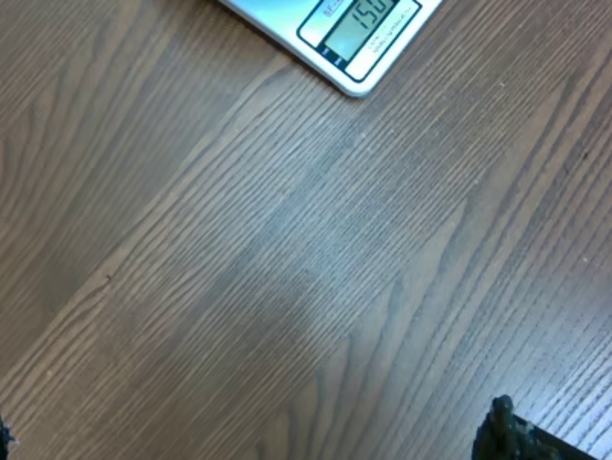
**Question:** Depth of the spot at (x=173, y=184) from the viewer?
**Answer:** It's about 343 mm away.

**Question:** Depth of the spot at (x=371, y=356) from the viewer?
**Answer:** It's about 332 mm away.

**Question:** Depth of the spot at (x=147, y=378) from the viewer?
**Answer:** It's about 326 mm away.

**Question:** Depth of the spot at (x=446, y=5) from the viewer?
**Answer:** It's about 362 mm away.

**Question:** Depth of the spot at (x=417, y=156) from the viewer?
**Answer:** It's about 349 mm away.

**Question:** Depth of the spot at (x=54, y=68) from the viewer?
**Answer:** It's about 352 mm away.

